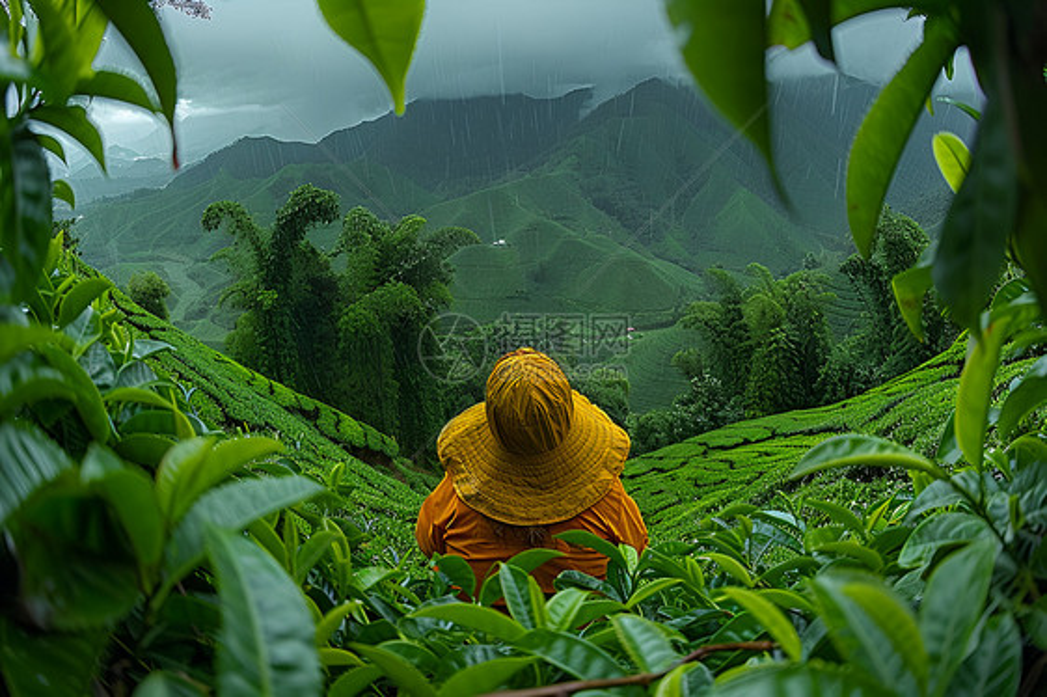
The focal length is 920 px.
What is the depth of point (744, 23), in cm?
114.6
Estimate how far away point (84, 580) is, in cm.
117.8
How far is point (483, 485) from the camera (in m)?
1.940
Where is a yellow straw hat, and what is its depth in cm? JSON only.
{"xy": [531, 446], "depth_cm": 196.6}
